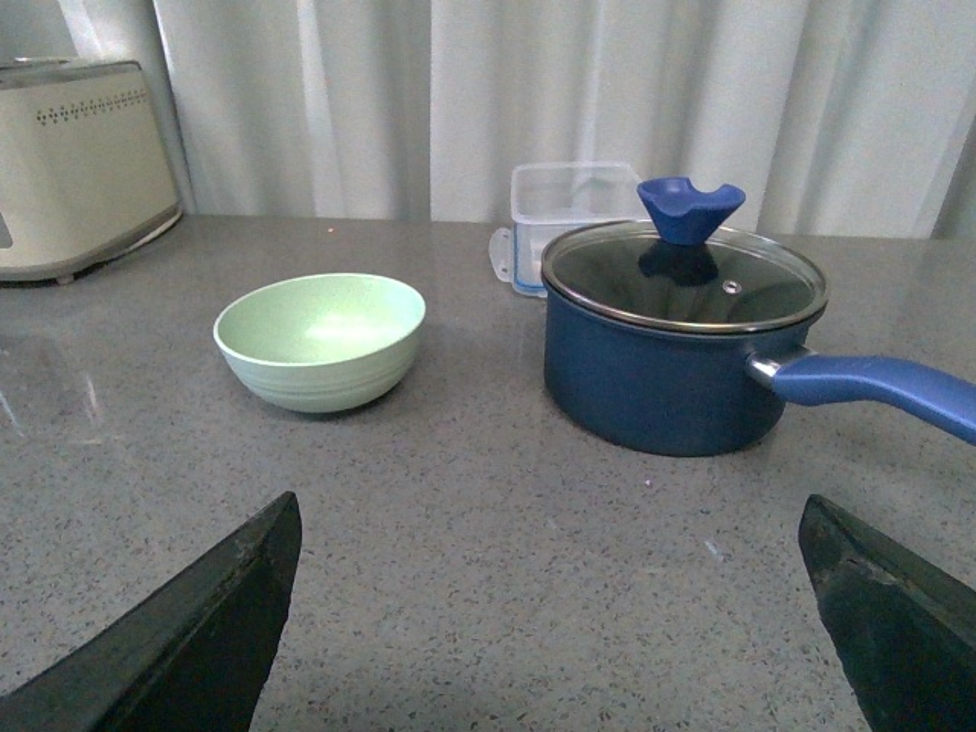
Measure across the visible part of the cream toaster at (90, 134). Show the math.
Physical size ≈ 19.6 cm
Edges: (90, 63), (90, 264)
Apparent size = 264 - 63 = 201 px
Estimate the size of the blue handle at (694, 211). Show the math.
Physical size ≈ 4.6 cm
Edges: (648, 211), (734, 211)
Apparent size = 734 - 648 = 86 px
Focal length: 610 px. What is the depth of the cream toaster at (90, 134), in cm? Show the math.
Depth = focal length * physical size / apparent size = 610 * 19.6 / 201 = 59.5 cm
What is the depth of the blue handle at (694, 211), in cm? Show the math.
Depth = focal length * physical size / apparent size = 610 * 4.6 / 86 = 32.6 cm
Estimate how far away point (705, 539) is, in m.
0.299
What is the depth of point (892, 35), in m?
0.607
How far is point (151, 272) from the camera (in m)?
0.609
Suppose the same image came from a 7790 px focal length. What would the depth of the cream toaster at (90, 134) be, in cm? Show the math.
Depth = focal length * physical size / apparent size = 7790 * 19.6 / 201 = 759.6 cm
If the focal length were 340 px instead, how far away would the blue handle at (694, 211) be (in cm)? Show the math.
Depth = focal length * physical size / apparent size = 340 * 4.6 / 86 = 18.2 cm
